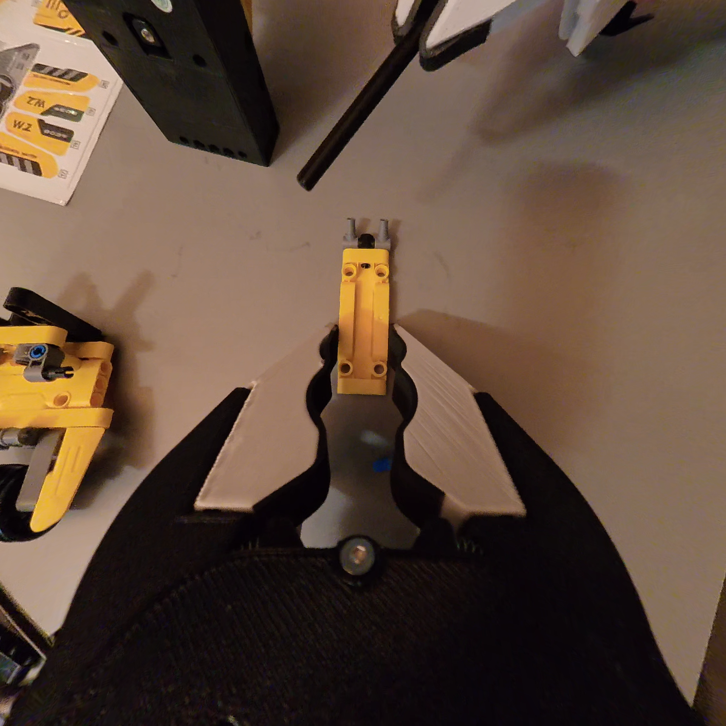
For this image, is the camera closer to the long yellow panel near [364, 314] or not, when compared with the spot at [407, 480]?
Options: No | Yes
No
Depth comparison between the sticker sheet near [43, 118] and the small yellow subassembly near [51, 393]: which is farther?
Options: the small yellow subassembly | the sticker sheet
the sticker sheet
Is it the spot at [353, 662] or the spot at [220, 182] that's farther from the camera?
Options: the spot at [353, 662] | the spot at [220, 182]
the spot at [220, 182]
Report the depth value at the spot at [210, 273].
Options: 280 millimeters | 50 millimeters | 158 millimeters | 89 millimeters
158 millimeters
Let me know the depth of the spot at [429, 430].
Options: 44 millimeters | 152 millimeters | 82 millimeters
82 millimeters
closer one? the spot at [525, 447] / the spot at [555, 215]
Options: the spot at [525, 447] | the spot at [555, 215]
the spot at [525, 447]
